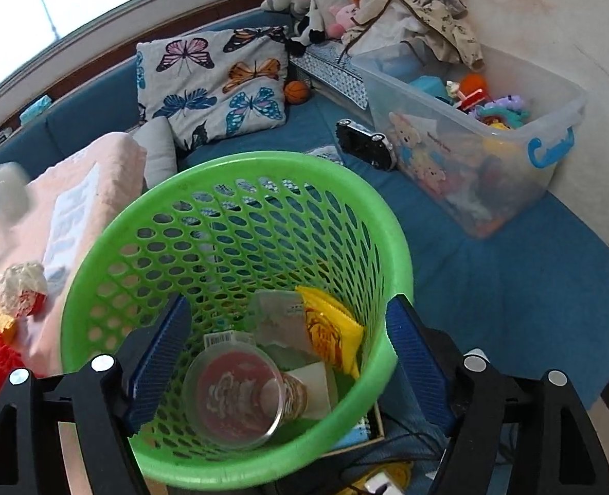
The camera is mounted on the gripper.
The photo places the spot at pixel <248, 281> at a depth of 39.4 cm.
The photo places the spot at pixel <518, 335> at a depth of 39.3 cm.
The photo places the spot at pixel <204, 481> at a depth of 12.1 cm.
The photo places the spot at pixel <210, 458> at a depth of 15.4 cm.
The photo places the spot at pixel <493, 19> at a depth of 45.9 cm.
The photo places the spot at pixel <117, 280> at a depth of 25.9 cm.
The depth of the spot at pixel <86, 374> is 6.3 cm.
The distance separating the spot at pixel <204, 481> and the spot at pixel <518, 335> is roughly 46.5 cm.
